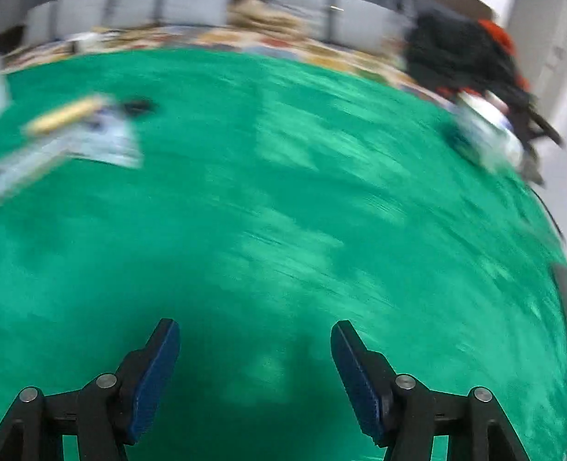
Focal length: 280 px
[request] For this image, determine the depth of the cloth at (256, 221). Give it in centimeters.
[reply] Around 18.8 cm.
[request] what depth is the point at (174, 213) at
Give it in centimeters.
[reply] Around 17.9 cm.
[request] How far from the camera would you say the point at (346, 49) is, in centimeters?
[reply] Around 97.9 cm.
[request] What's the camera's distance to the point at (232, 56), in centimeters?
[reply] Around 42.0 cm.
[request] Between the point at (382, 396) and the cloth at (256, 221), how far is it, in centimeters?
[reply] Around 13.9 cm.
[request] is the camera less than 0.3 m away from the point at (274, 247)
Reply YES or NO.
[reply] YES.
